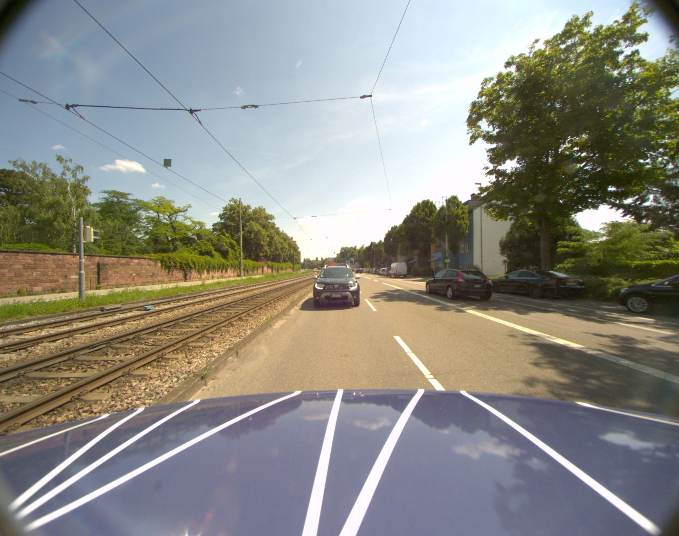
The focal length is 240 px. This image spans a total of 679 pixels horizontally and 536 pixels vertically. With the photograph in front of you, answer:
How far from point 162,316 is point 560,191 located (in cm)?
2145

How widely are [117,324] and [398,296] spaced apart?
11.4 m

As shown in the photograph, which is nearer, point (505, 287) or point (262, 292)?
point (505, 287)

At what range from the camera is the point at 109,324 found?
7.43 m

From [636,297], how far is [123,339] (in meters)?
15.2

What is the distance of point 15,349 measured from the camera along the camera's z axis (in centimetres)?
518

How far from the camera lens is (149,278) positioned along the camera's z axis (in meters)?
18.0

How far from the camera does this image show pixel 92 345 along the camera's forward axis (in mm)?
5253

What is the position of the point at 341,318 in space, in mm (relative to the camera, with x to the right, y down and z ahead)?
(33, 1528, 7558)

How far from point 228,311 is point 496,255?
111 ft

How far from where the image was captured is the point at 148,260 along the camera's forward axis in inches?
707

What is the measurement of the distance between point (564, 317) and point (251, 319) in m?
10.1

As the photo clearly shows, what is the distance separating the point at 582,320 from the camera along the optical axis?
287 inches

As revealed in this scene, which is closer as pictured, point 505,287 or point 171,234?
point 505,287

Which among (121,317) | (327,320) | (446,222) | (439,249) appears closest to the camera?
(327,320)

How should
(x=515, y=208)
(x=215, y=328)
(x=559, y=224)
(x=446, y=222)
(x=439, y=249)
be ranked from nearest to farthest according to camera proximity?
1. (x=215, y=328)
2. (x=515, y=208)
3. (x=559, y=224)
4. (x=446, y=222)
5. (x=439, y=249)

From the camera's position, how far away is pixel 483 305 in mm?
9681

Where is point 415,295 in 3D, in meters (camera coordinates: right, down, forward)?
(4.14, 1.36, 13.21)

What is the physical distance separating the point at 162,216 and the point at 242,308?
39821mm

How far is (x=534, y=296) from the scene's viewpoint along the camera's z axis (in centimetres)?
1204

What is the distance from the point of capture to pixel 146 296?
1124 centimetres

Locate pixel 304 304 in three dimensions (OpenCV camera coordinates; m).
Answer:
(-1.64, 1.56, 10.90)

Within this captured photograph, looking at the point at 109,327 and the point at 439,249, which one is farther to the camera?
the point at 439,249
